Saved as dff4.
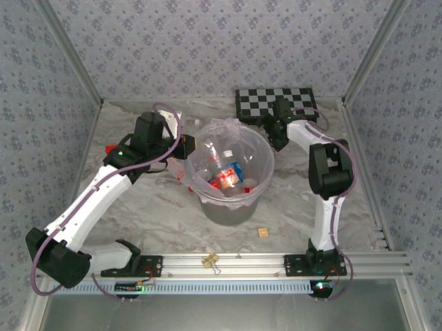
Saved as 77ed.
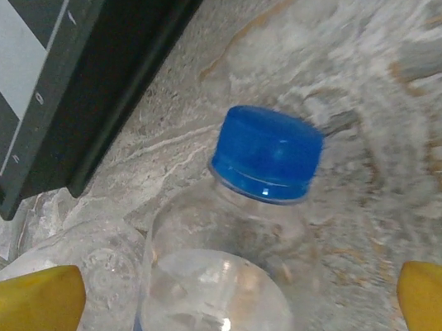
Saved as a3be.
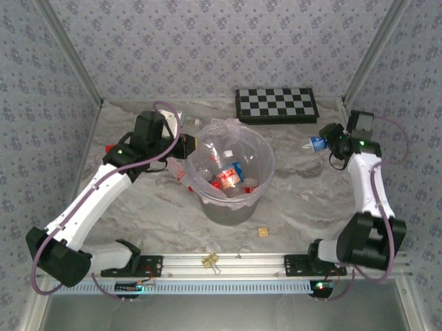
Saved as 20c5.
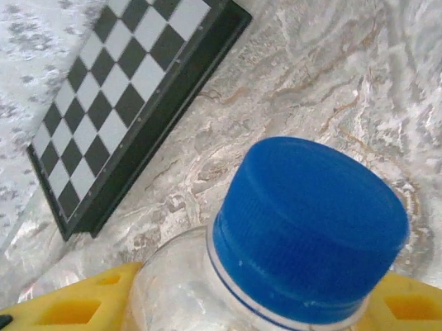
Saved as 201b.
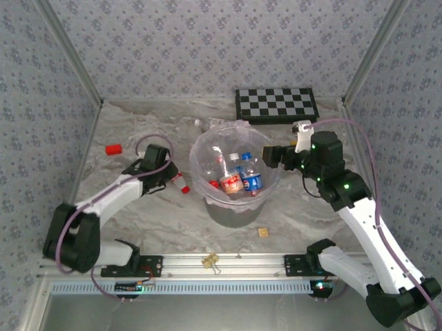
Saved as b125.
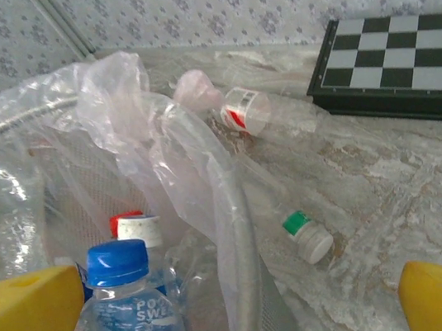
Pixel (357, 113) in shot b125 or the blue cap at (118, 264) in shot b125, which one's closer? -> The blue cap at (118, 264) in shot b125
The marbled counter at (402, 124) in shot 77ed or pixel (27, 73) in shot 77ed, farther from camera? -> Pixel (27, 73) in shot 77ed
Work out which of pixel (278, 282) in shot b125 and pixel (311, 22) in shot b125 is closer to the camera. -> Pixel (278, 282) in shot b125
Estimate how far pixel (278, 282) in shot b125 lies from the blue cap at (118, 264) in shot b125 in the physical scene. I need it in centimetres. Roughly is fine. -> Roughly 26 centimeters
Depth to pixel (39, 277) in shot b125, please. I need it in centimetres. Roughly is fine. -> Roughly 9 centimeters
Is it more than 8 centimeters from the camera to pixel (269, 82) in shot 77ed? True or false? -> True
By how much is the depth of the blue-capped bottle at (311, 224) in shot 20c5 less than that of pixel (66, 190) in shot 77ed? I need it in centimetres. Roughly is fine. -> 17 centimeters
